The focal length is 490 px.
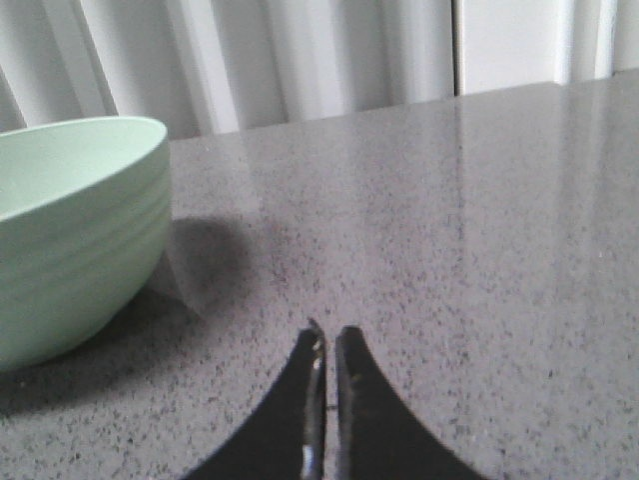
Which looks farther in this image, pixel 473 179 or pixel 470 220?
pixel 473 179

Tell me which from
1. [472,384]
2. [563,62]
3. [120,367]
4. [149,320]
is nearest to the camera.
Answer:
[472,384]

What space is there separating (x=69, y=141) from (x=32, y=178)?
0.122 feet

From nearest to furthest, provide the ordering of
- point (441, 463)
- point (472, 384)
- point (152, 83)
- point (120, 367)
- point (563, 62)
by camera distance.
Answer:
point (441, 463), point (472, 384), point (120, 367), point (563, 62), point (152, 83)

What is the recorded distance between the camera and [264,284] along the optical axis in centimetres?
29.9

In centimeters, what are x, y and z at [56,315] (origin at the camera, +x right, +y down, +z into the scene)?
(-11.7, 3.8, 21.7)

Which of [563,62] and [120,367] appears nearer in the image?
[120,367]

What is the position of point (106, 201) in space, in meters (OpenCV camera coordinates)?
(-0.094, -0.012, 0.214)

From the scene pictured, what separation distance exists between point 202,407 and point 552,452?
14.1 cm

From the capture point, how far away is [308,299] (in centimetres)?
27.8

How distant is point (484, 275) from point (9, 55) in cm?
65.6

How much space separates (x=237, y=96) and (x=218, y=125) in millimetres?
53

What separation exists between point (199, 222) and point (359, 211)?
0.132 metres

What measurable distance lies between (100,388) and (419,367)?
152mm

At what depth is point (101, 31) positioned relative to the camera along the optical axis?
2.008 ft

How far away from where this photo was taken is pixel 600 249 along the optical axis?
279 millimetres

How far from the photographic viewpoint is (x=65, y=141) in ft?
1.128

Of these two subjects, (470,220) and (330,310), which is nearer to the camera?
(330,310)

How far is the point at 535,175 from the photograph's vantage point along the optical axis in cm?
38.1

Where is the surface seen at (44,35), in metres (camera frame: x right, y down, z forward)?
(-0.358, -0.249, 0.633)

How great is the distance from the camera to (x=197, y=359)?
246 millimetres

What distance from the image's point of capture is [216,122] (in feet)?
2.212

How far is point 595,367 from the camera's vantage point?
0.670 ft
